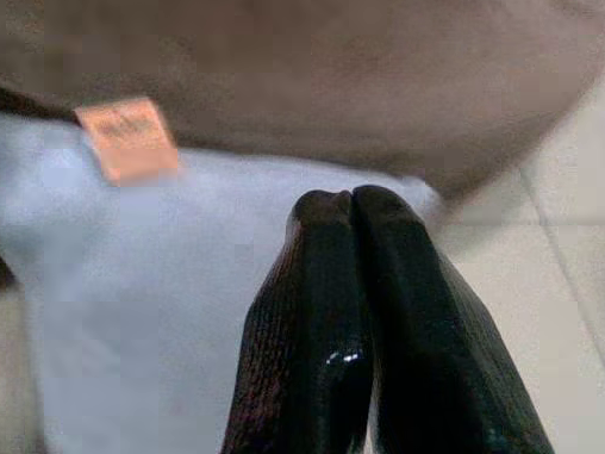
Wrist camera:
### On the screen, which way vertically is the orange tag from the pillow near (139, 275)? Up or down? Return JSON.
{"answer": "up"}

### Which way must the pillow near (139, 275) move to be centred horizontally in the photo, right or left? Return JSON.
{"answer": "right"}

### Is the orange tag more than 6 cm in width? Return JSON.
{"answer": false}

